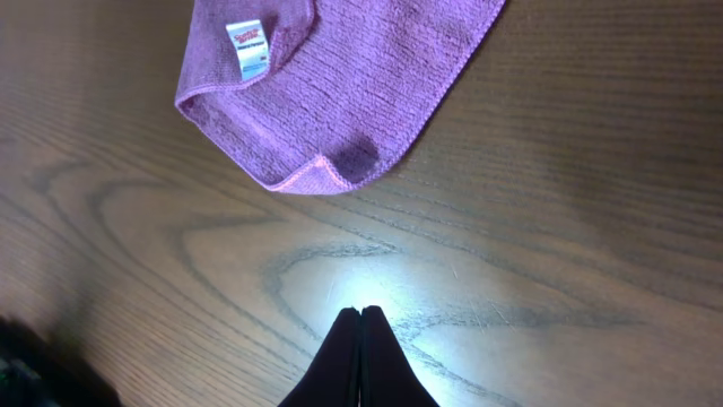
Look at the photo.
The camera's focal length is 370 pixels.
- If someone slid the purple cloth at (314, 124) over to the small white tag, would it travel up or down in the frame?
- up
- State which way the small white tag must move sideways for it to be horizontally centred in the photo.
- right
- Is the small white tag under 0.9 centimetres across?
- nope
